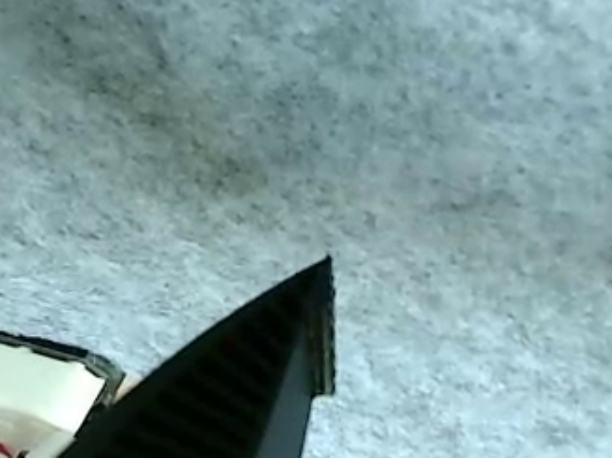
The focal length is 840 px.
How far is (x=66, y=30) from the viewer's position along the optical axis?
0.396 feet

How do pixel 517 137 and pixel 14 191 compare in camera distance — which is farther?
pixel 14 191

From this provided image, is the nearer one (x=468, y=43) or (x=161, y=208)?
(x=468, y=43)

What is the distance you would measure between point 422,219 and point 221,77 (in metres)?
0.04

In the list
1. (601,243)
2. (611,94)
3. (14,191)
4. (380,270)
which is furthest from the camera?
(14,191)

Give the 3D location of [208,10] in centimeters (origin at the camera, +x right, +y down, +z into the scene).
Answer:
(-1.2, -2.8, 10.7)

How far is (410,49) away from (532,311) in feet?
0.18

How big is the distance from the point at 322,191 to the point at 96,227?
2.18 inches

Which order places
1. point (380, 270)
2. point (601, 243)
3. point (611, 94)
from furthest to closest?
point (380, 270), point (601, 243), point (611, 94)

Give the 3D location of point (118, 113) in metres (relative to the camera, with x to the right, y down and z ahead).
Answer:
(-0.029, -0.018, 0.133)

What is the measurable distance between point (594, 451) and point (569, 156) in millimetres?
87

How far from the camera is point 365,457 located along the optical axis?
21.4 cm

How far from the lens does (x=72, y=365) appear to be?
0.23 metres

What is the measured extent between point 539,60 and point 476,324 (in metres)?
0.06

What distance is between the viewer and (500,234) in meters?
0.12

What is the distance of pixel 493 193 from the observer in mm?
115

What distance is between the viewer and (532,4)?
3.43 inches

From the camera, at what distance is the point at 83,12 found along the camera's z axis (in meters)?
0.12

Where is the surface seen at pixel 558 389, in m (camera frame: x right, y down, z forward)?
(0.046, 0.029, 0.153)

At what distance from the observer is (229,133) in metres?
0.13

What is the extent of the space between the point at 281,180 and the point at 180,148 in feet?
0.06

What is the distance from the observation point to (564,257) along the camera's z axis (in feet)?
0.39
